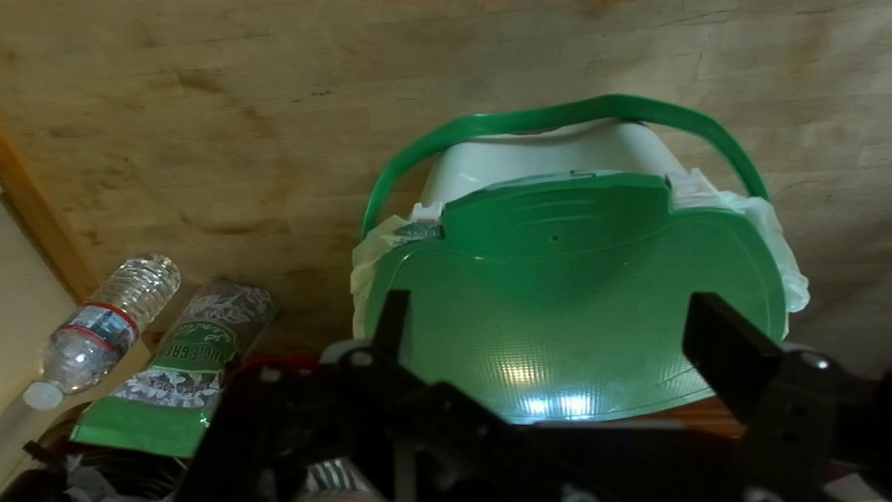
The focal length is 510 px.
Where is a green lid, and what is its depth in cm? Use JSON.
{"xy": [575, 299], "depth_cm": 29.2}
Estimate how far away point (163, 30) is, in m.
0.453
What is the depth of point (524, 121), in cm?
41.7
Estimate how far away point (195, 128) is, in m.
0.506
